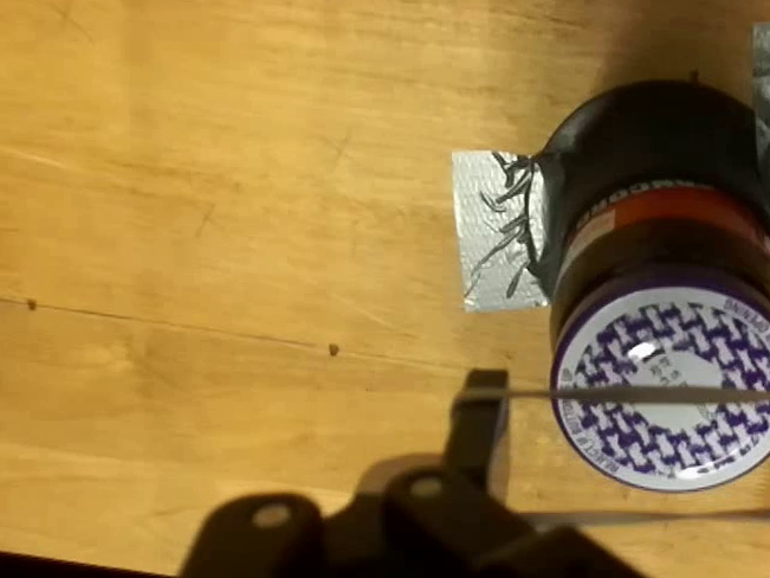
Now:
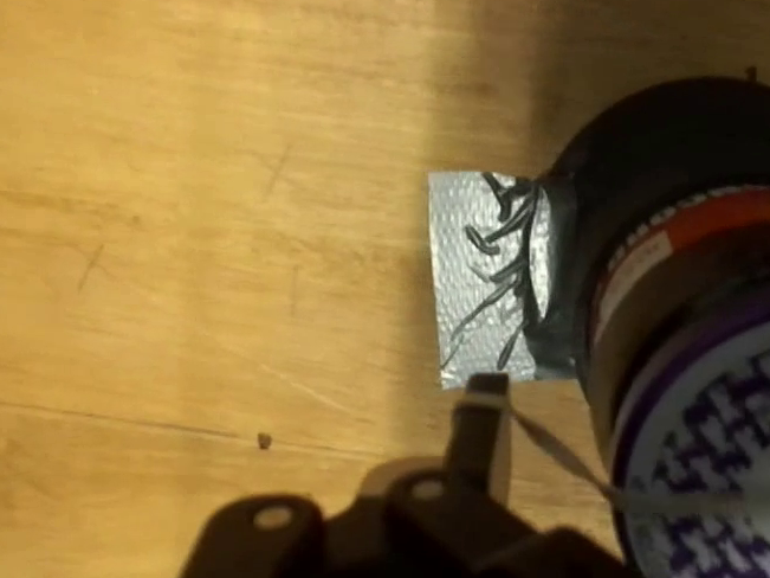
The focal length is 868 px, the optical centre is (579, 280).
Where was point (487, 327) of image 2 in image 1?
[498, 266]
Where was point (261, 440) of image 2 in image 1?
[332, 348]
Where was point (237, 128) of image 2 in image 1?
[310, 119]
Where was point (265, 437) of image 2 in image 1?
[334, 347]
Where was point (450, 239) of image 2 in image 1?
[468, 201]
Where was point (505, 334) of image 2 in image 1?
[512, 272]
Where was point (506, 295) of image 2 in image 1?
[512, 242]
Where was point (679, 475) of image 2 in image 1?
[592, 371]
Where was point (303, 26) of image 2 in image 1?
[357, 44]
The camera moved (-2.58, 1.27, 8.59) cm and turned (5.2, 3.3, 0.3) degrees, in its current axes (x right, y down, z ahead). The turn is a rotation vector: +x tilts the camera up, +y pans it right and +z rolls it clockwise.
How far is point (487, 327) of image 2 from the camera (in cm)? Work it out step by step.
In image 1: (498, 266)
Lens distortion: small
Corrected for the turn = (498, 266) rotated by (-5.2, -3.3, -0.3) degrees = (447, 346)
Parallax in x = 447 - 487 = -40 px
Pixels from centre = 447 - 579 = -132 px
Depth = (focal length × move right - pixels from centre × move ahead) / parallax = (868 × (-2.58) - (-132) × 8.59) / (-40) = (-2239.44 - (-1133.88)) / (-40) = -1105.56 / (-40) = 27.6 cm
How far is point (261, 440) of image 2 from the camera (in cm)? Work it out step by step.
In image 1: (332, 348)
Lens distortion: small
Corrected for the turn = (332, 348) rotated by (-5.2, -3.3, -0.3) degrees = (274, 432)
Parallax in x = 274 - 261 = 13 px
Pixels from centre = 274 - 579 = -305 px
Depth = (focal length × move right - pixels from centre × move ahead) / parallax = (868 × (-2.58) - (-305) × 8.59) / 13 = (-2239.44 - (-2619.95)) / 13 = 380.51 / 13 = 29.3 cm
